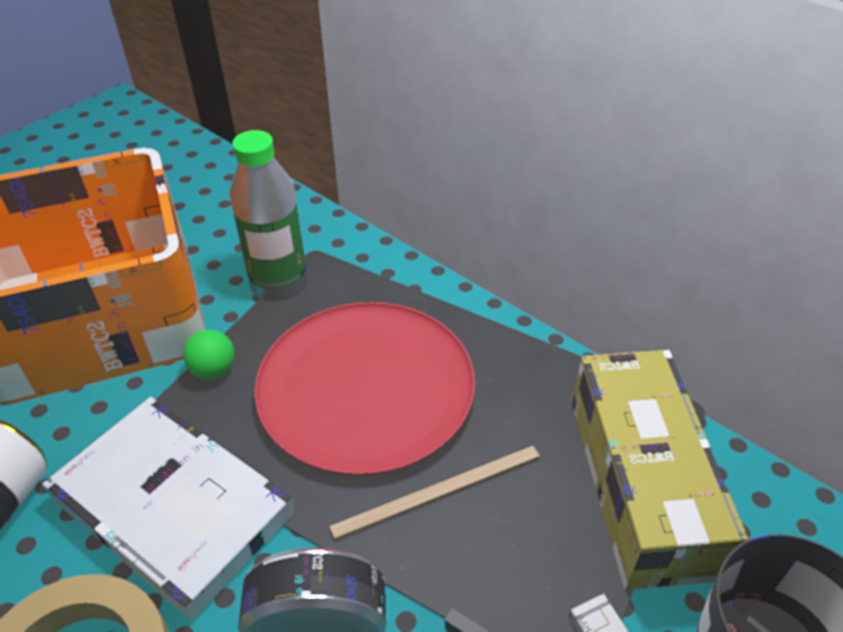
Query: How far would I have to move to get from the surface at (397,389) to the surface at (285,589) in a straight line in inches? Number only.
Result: 8.8
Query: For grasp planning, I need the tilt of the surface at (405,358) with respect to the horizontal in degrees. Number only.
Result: 0
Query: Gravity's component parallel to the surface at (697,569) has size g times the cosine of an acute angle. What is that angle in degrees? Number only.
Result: 0
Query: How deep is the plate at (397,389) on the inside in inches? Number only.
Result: 0.4
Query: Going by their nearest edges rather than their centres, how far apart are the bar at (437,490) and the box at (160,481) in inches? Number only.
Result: 1.1
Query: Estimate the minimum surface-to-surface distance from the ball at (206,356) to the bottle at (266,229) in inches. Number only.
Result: 2.7
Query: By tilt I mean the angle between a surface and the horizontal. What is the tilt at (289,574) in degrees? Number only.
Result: 13
